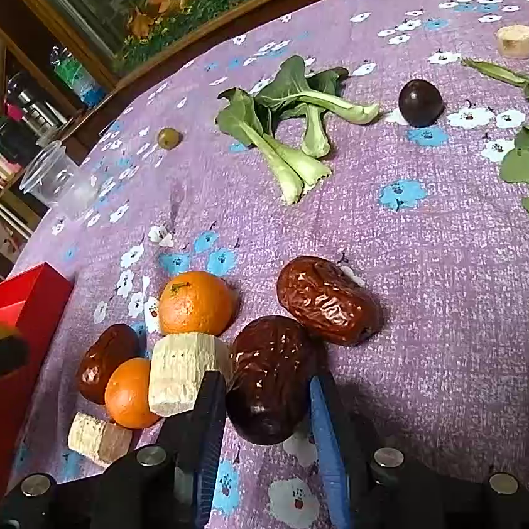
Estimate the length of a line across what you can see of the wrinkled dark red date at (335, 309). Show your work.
Real span ≈ 4.3 cm
Edge pixels: (285, 266), (368, 337)
Span in pixels = sqrt((368 - 285)^2 + (337 - 266)^2) = 109 px
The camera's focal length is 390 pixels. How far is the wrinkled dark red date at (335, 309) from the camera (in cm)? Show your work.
Distance = focal length * real span / span in pixels = 390 * 4.3 / 109 = 15.4 cm
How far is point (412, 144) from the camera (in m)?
0.192
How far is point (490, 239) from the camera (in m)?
0.137
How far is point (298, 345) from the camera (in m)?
0.130
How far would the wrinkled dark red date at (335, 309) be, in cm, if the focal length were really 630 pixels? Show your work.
Distance = focal length * real span / span in pixels = 630 * 4.3 / 109 = 24.9 cm
